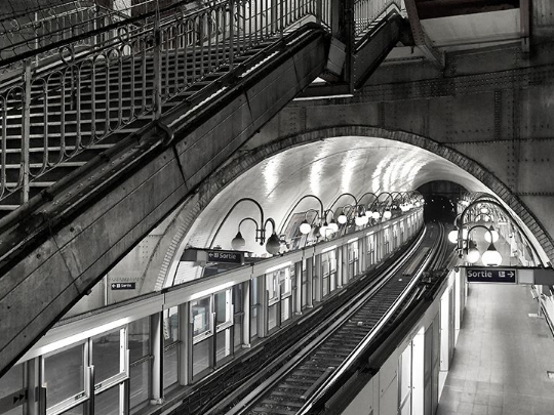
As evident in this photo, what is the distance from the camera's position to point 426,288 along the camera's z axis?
13.5m

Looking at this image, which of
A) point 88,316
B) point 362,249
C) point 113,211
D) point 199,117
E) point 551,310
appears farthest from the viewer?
point 362,249

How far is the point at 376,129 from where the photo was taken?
1090 centimetres

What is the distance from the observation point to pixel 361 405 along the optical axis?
18.4ft

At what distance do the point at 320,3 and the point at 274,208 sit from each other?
10.0 m

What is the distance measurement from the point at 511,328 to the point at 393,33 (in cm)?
1231

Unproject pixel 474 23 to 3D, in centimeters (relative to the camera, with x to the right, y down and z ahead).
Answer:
(344, -322, 865)

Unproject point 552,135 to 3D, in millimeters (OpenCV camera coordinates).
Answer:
(4912, -1280, 8816)

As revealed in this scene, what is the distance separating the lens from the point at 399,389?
7.87 m

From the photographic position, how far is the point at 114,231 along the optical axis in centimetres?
363

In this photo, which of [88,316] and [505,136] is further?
[505,136]

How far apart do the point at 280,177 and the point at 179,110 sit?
10798 mm

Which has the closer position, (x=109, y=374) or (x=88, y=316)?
(x=88, y=316)

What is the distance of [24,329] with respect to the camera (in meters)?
2.96

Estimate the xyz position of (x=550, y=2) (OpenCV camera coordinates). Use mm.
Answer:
(4881, -3667, 8769)

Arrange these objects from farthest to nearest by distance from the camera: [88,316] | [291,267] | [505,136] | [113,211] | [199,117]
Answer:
1. [291,267]
2. [505,136]
3. [88,316]
4. [199,117]
5. [113,211]

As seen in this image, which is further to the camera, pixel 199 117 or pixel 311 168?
pixel 311 168

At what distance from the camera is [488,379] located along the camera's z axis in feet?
39.6

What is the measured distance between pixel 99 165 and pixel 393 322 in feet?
23.6

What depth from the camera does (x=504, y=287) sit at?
25.3 metres

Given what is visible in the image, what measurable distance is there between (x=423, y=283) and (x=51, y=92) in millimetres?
11350

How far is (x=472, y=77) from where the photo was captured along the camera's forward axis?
9799mm

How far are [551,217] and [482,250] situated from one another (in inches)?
1097
